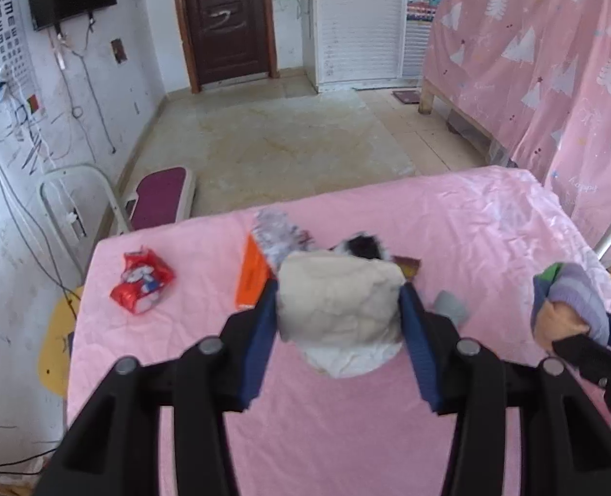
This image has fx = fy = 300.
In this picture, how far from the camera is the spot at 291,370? Approx. 0.21 m
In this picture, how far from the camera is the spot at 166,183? Approx. 1.40 m
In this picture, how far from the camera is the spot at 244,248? Approx. 0.28 m
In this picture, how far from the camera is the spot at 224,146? Approx. 1.81 m
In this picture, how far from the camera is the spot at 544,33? Approx. 0.75 m
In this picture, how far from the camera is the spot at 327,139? Approx. 1.77 m
